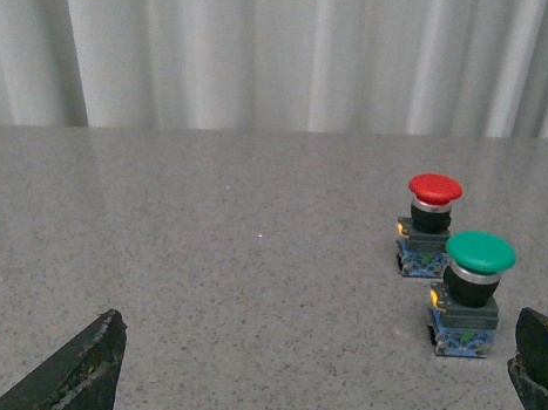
The surface at (290, 93) closer than 14 inches to the lens? (yes/no) no
For the surface at (61, 40) and the surface at (94, 252), how much farther from the camera is the first? I need it in inches. 9.9 inches
is the surface at (72, 124) behind the surface at (76, 0) depth-wise
(yes/no) yes
Compare the surface at (539, 315) with the surface at (454, 89): which one is closer to the camera? the surface at (539, 315)
